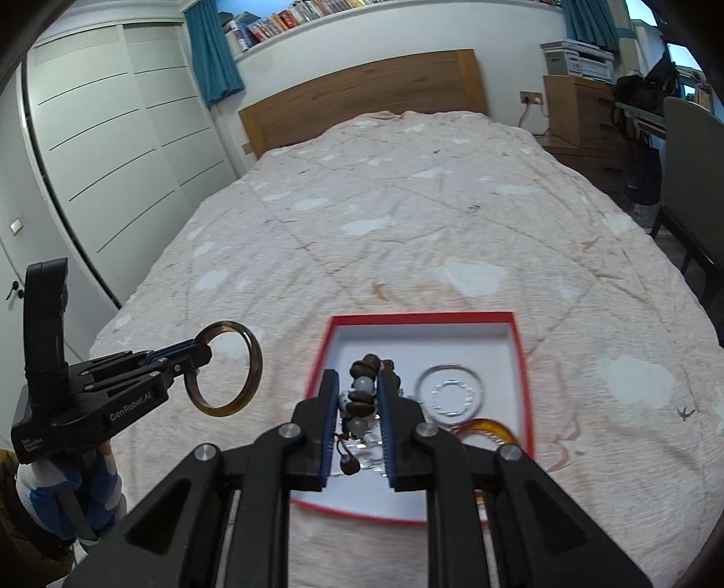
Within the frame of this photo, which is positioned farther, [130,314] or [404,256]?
[130,314]

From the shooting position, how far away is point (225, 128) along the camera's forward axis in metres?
1.59

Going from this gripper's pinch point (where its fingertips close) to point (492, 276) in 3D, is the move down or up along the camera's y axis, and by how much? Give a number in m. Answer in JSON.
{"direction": "up", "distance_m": 0.076}

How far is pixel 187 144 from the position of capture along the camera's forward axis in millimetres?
1316

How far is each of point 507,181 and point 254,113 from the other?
1718 mm

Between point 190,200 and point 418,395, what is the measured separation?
68.55 inches

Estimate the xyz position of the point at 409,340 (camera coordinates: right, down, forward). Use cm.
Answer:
(5.9, 4.0, 31.3)

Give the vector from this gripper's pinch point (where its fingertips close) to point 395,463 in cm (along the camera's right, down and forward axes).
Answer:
(1.0, 0.8, -6.0)

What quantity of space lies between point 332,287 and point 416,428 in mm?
355

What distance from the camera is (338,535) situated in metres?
0.17

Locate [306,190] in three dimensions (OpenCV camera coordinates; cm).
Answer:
(-17.0, -38.0, 85.3)

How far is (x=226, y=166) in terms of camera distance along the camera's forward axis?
1736 millimetres

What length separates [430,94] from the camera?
1.24 meters

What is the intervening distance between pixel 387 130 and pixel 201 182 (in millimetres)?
1223

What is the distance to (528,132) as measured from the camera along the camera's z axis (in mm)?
836

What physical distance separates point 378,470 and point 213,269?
1.946ft

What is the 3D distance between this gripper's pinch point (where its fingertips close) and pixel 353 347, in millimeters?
198

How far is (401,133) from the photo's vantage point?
1.05m

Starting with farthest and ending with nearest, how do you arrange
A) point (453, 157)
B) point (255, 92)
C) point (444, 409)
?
point (255, 92) → point (453, 157) → point (444, 409)

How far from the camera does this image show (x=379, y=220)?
1.839 feet

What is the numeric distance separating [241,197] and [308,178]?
317mm

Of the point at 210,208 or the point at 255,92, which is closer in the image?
the point at 210,208

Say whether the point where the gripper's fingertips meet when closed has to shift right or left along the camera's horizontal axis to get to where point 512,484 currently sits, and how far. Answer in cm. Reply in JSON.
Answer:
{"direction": "right", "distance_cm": 3.8}

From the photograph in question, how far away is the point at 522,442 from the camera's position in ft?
0.61

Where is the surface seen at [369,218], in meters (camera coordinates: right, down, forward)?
(0.023, -0.186, 0.578)

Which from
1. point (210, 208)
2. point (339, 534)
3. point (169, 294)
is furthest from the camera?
point (210, 208)
